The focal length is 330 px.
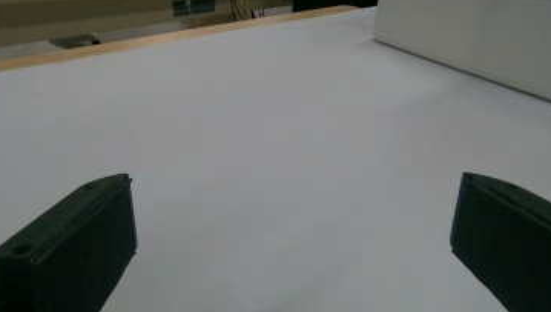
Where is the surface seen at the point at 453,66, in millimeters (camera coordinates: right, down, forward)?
(213, -107, 413)

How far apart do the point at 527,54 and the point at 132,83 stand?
0.40 meters

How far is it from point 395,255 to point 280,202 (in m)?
0.07

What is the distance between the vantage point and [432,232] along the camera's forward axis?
0.20 meters

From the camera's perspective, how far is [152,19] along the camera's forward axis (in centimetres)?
141.2

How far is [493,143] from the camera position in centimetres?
28.6

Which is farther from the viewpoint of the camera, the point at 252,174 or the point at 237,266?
the point at 252,174

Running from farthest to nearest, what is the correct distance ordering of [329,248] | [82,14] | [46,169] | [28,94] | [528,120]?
[82,14] > [528,120] > [28,94] > [46,169] > [329,248]

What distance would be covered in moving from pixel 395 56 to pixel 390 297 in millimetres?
354

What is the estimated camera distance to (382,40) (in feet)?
1.53

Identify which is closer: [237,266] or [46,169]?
[237,266]

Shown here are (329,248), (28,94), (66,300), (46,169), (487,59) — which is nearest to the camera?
(66,300)

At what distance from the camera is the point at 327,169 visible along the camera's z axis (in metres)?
0.24

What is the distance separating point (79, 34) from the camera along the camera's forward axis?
126.3 cm

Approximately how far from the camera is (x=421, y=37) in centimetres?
42.5

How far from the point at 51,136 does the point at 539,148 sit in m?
0.39

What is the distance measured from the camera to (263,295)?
0.505 feet

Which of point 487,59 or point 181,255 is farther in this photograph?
point 487,59

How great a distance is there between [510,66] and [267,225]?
33.9 cm

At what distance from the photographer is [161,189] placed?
20.4cm

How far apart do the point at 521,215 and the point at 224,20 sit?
5.626 ft

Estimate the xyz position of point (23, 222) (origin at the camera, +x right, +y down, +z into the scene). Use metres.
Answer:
(-0.138, 0.036, 0.174)

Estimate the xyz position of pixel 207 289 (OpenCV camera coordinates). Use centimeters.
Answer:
(-3.2, 6.3, 15.4)
